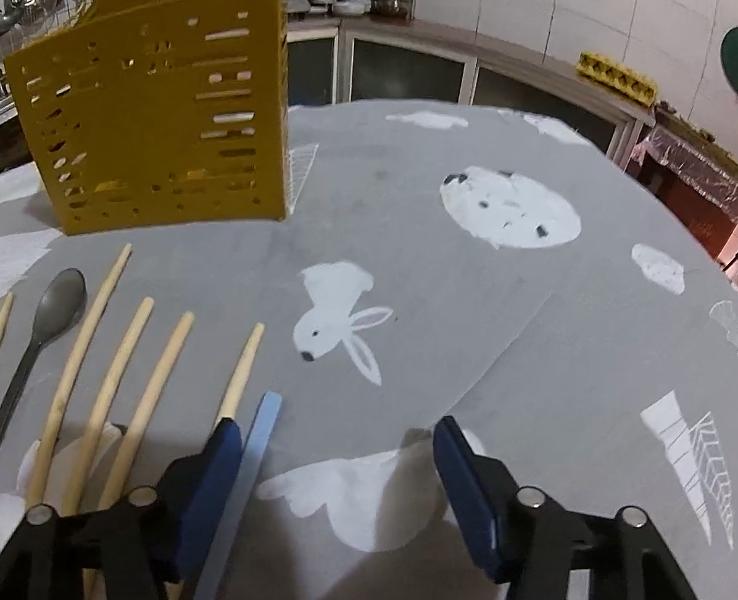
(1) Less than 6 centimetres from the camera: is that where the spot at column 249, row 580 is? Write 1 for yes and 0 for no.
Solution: 0
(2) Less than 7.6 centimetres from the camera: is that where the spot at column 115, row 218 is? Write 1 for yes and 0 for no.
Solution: 0
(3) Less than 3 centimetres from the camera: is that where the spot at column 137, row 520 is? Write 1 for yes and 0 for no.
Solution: 0
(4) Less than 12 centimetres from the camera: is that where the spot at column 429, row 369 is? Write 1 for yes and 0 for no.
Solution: 0
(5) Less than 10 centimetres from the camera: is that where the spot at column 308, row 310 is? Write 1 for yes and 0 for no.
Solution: 0
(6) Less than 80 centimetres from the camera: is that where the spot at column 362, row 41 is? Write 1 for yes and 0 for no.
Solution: 0
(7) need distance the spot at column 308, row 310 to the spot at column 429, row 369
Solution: ~5.6 centimetres.
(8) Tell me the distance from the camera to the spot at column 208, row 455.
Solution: ~8.6 centimetres.
